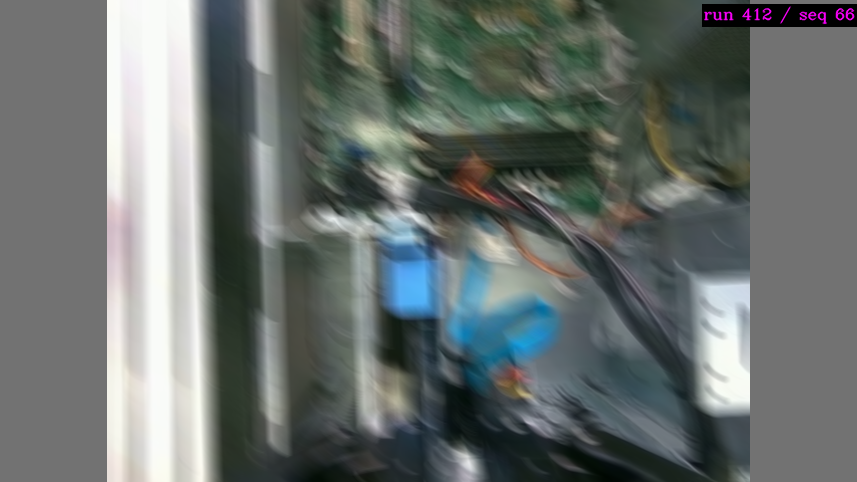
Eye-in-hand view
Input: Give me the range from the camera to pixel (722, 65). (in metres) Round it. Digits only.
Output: 0.28
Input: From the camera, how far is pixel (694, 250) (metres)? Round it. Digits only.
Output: 0.23
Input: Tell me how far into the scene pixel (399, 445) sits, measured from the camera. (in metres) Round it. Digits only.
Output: 0.10
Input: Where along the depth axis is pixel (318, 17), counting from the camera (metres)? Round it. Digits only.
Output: 0.33
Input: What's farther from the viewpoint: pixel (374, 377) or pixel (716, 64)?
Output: pixel (716, 64)
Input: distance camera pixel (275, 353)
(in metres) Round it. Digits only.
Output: 0.17
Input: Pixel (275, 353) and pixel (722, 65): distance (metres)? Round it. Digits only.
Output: 0.34
